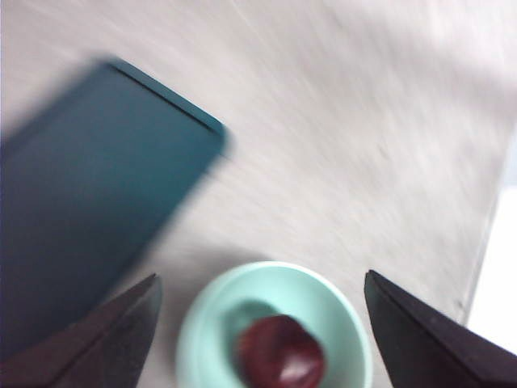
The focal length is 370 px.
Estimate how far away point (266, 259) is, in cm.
31.7
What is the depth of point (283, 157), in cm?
36.6
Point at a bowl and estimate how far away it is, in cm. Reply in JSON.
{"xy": [211, 324], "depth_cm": 28.4}
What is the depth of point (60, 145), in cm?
32.5
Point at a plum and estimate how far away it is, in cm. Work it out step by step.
Location: (282, 352)
Opposite edges: (238, 351), (321, 351)
Size in pixels = 321 − 238 = 83 px
Actual size ≈ 5.6 cm
Depth = focal length × actual size ÷ size in pixels = 370 × 5.6 ÷ 83 = 25.0 cm
